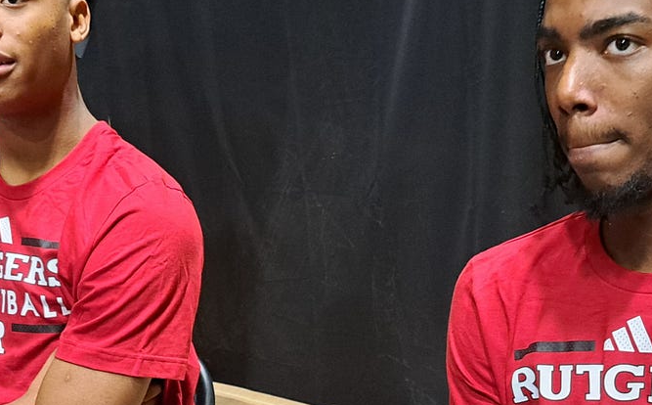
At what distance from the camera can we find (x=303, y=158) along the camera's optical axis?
3037 mm

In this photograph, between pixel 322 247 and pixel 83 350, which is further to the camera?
pixel 322 247

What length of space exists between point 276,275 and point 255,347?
27 centimetres

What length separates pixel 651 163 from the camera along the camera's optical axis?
1060 mm

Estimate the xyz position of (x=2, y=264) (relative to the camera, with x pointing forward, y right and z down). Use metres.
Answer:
(1.63, -0.49, 0.10)

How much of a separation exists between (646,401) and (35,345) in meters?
0.95

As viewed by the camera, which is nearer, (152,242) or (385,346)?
(152,242)

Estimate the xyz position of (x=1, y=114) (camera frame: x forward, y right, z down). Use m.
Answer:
(1.68, -0.50, -0.13)

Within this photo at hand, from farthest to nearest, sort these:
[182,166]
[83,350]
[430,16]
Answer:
[182,166], [430,16], [83,350]

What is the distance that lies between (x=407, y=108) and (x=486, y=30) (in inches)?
13.0

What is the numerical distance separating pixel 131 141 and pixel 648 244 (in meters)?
2.48

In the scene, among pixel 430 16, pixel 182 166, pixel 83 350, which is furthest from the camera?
pixel 182 166

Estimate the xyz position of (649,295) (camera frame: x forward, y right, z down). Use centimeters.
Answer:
(109, 35, 10)

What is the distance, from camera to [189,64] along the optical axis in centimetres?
318

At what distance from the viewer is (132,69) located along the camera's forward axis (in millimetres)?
3306

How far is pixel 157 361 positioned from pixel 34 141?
1.45 ft

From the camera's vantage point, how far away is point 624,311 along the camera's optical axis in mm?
1096

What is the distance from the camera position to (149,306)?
1499 millimetres

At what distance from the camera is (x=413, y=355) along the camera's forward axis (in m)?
2.93

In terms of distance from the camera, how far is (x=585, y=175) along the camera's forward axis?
1.07 metres

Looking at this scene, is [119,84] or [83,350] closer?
[83,350]

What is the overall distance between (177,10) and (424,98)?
2.78ft

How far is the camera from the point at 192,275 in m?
1.57
